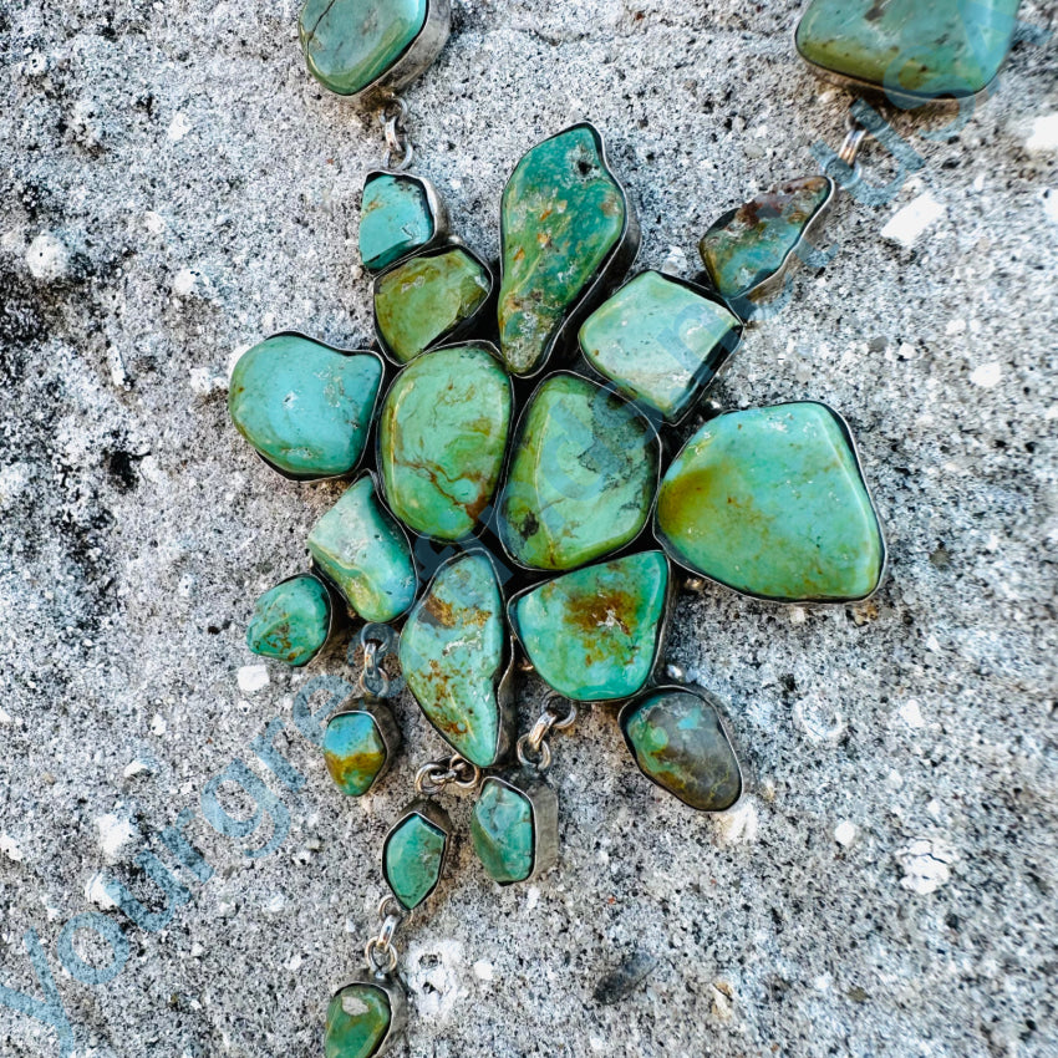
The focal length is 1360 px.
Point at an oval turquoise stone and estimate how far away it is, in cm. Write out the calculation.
Location: (774, 507)
Opposite edges: (672, 462), (884, 557)
Apparent span = √((884 − 672)² + (557 − 462)²) = 232 px
Actual span ≈ 2.8 cm
Distance = focal length × actual span ÷ apparent span = 1360 × 2.8 ÷ 232 = 16.4 cm
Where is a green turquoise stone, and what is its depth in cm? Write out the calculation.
Location: (554, 239)
Opposite edges: (517, 374), (586, 125)
Apparent span = √((586 − 517)² + (374 − 125)²) = 258 px
Actual span ≈ 3.3 cm
Distance = focal length × actual span ÷ apparent span = 1360 × 3.3 ÷ 258 = 17.4 cm
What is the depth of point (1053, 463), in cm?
16.2
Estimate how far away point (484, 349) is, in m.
0.179
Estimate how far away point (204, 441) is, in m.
0.203
